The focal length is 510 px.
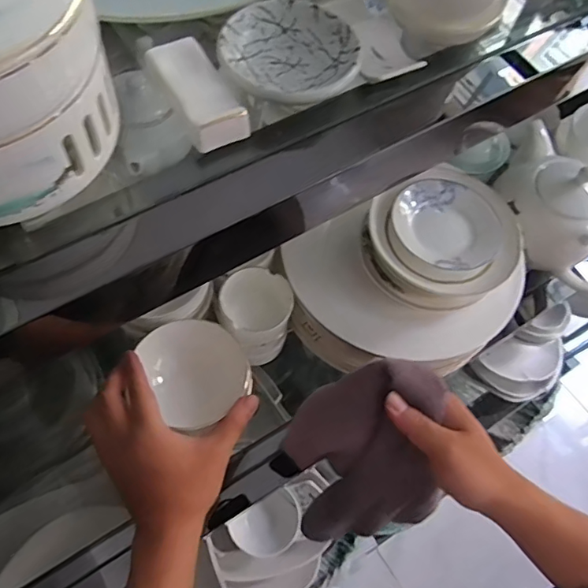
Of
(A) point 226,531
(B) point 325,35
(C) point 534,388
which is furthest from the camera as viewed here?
(C) point 534,388

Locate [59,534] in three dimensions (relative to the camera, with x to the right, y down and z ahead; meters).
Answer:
(-0.353, 0.362, 0.746)

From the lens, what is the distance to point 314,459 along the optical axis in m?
0.481

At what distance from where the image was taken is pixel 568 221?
621 millimetres

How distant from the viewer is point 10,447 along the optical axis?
80.0 cm

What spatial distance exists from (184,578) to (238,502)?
0.757 metres

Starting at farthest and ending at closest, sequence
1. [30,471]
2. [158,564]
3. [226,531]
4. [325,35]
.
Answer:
1. [30,471]
2. [226,531]
3. [158,564]
4. [325,35]

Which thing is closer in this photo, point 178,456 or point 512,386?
point 178,456

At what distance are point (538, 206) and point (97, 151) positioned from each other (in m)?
0.532

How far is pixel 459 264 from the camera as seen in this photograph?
513 mm

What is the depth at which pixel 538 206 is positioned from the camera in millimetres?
626

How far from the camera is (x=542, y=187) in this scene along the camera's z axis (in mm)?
631

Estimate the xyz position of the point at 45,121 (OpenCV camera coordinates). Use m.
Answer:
(-0.111, -0.077, 0.227)

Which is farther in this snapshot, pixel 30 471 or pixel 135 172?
pixel 30 471

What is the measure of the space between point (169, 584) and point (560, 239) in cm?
56.2

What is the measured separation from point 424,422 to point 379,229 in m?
0.200

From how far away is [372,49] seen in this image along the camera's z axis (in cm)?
34.0

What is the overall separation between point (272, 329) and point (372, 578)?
43.97 inches

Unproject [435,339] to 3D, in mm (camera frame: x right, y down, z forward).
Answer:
(191, 63, 709)

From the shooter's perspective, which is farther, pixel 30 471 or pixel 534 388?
pixel 534 388

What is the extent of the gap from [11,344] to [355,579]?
4.046 ft

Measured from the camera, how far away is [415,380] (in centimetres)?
42.0

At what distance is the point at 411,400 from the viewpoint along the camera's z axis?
0.419 m
